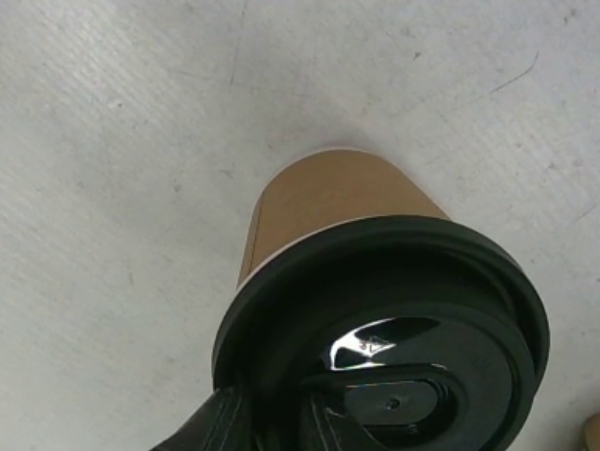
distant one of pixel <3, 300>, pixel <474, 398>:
pixel <3, 300>
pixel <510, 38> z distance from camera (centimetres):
22.0
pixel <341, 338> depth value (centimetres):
13.8
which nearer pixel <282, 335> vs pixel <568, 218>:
pixel <282, 335>
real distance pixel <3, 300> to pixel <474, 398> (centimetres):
19.7
